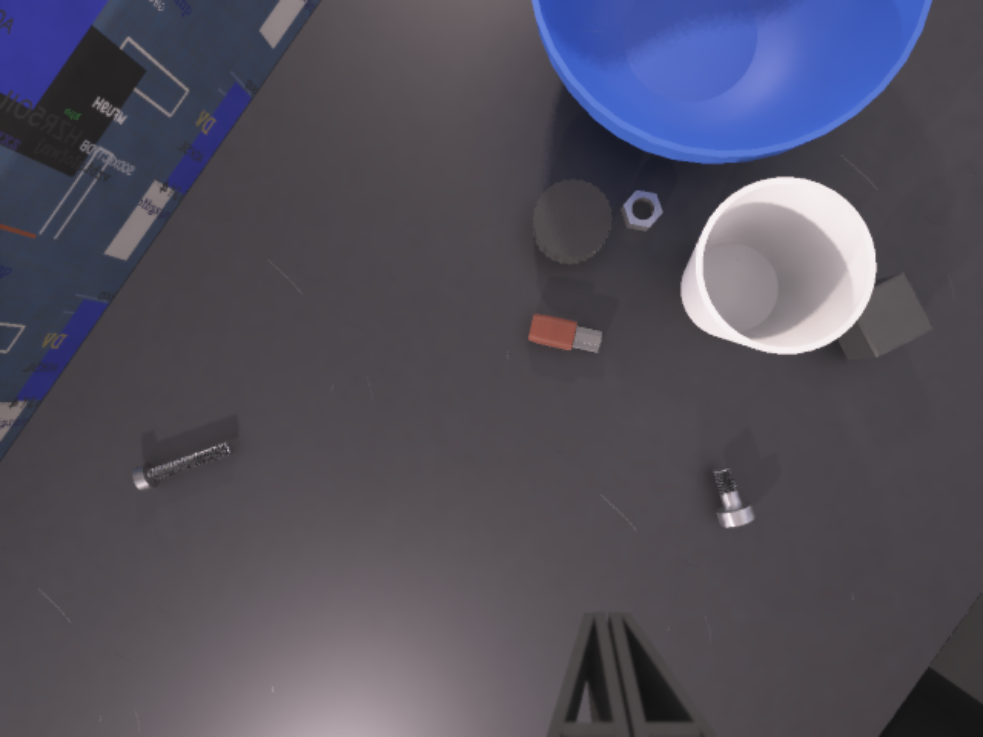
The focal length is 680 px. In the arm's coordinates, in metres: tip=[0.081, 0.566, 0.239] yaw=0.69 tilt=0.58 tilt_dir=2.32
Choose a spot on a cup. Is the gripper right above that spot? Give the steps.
Cup: pixel (781, 267)
Going straight down, the gripper lands at: (545, 463)
Gap right in the image ≈ 0.129 m
Gap up in the image ≈ 0.110 m
Image right, in the arm's axes = (cos(yaw), sin(yaw)) = (cos(0.69), sin(0.69)) = (0.771, 0.637)
Image up, in the arm's axes = (-sin(yaw), cos(yaw)) = (-0.637, 0.771)
Move = gap right * image right + gap up * image up = 0.129 * (0.771, 0.637) + 0.110 * (-0.637, 0.771) = (0.029, 0.167) m
Goal = tip + move = (0.081, 0.566) + (0.029, 0.167) = (0.110, 0.733) m
Distance to move = sqrt(0.029^2 + 0.167^2) = 0.169 m
Lined up (within 0.02 m)? 0.169 >= 0.02, so no
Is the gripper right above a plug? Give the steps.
Plug: pixel (562, 333)
Going straight down, the gripper lands at: (545, 463)
Gap right in the image ≈ 0.009 m
Gap up in the image ≈ 0.073 m
Image right, in the arm's axes = (cos(yaw), sin(yaw)) = (cos(0.69), sin(0.69)) = (0.771, 0.637)
Image up, in the arm's axes = (-sin(yaw), cos(yaw)) = (-0.637, 0.771)
Move = gap right * image right + gap up * image up = 0.009 * (0.771, 0.637) + 0.073 * (-0.637, 0.771) = (-0.040, 0.062) m
Goal = tip + move = (0.081, 0.566) + (-0.040, 0.062) = (0.041, 0.628) m
Distance to move = sqrt((-0.040)^2 + 0.062^2) = 0.074 m
Lined up (within 0.02 m)? 0.074 >= 0.02, so no
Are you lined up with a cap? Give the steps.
Cap: pixel (572, 221)
Going straight down, the gripper lands at: (545, 463)
Gap right in the image ≈ 0.013 m
Gap up in the image ≈ 0.134 m
Image right, in the arm's axes = (cos(yaw), sin(yaw)) = (cos(0.69), sin(0.69)) = (0.771, 0.637)
Image up, in the arm's axes = (-sin(yaw), cos(yaw)) = (-0.637, 0.771)
Move = gap right * image right + gap up * image up = 0.013 * (0.771, 0.637) + 0.134 * (-0.637, 0.771) = (-0.075, 0.112) m
Goal = tip + move = (0.081, 0.566) + (-0.075, 0.112) = (0.006, 0.678) m
Distance to move = sqrt((-0.075)^2 + 0.112^2) = 0.135 m
Lined up (within 0.02 m)? 0.135 >= 0.02, so no
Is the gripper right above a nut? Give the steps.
Nut: pixel (648, 201)
Going straight down, the gripper lands at: (545, 463)
Gap right in the image ≈ 0.058 m
Gap up in the image ≈ 0.148 m
Image right, in the arm's axes = (cos(yaw), sin(yaw)) = (cos(0.69), sin(0.69)) = (0.771, 0.637)
Image up, in the arm's axes = (-sin(yaw), cos(yaw)) = (-0.637, 0.771)
Move = gap right * image right + gap up * image up = 0.058 * (0.771, 0.637) + 0.148 * (-0.637, 0.771) = (-0.050, 0.151) m
Goal = tip + move = (0.081, 0.566) + (-0.050, 0.151) = (0.031, 0.717) m
Distance to move = sqrt((-0.050)^2 + 0.151^2) = 0.159 m
Lined up (within 0.02 m)? 0.159 >= 0.02, so no
